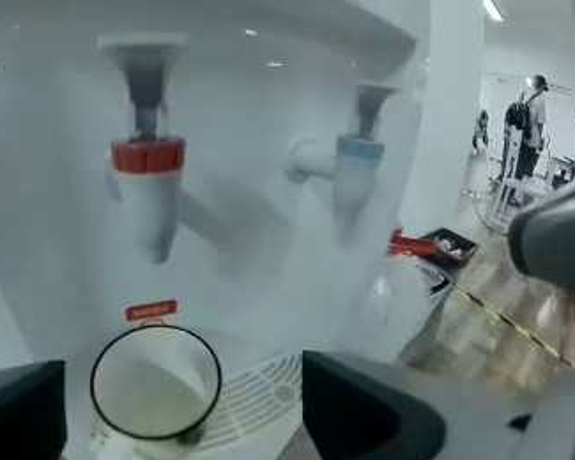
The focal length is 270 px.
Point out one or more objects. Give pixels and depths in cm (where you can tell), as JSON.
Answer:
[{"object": "cup", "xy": [154, 388]}, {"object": "blue tap", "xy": [352, 153], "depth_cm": 13.9}, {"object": "red tap", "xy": [147, 172], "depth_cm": 7.0}]

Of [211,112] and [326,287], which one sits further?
[326,287]

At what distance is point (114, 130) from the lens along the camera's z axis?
3.67 inches

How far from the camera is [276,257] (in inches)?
7.69

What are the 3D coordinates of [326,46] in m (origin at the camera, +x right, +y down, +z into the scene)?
(0.029, -0.107, 0.147)

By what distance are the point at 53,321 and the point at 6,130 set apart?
0.10 meters

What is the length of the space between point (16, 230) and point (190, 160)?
89 mm

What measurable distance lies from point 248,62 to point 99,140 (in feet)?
0.27

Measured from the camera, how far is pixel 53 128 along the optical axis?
2.93 inches

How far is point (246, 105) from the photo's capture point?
5.15 inches

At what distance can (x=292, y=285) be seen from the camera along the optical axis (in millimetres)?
221

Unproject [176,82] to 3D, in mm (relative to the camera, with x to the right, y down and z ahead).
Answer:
(-46, -67, 103)

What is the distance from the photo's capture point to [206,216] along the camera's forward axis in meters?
0.14

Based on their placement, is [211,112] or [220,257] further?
[220,257]

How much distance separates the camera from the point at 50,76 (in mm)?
66

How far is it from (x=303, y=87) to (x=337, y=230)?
11.2cm

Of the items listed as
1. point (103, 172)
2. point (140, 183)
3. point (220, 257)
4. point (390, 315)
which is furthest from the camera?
point (390, 315)

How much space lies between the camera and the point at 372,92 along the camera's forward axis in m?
0.17
